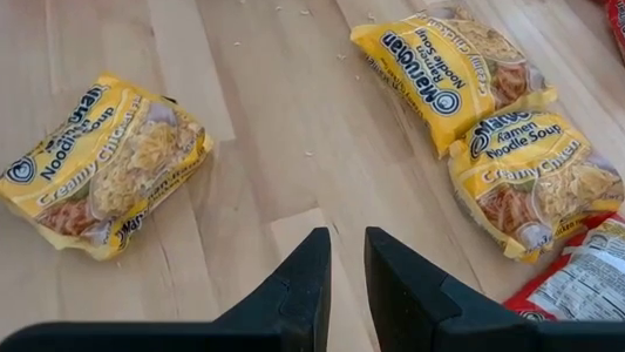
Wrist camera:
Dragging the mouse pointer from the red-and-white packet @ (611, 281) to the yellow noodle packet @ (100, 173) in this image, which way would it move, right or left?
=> Left.
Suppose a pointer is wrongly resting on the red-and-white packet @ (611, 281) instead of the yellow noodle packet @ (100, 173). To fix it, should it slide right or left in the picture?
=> Left.
